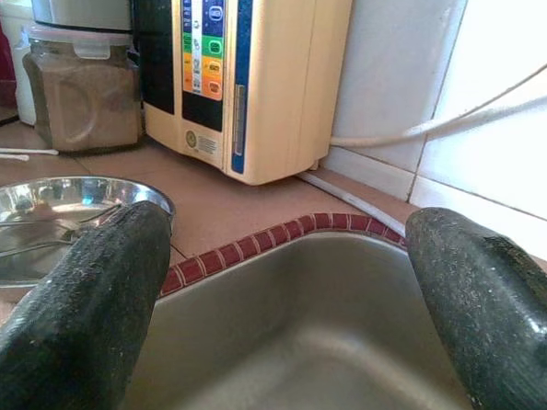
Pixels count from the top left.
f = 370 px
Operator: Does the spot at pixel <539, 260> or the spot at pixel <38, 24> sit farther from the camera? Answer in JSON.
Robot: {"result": "spot at pixel <38, 24>"}
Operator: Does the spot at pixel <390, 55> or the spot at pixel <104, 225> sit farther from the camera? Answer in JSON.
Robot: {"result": "spot at pixel <390, 55>"}
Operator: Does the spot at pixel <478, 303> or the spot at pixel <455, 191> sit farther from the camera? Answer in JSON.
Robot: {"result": "spot at pixel <455, 191>"}
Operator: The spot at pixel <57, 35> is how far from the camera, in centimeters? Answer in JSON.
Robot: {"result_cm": 40.2}
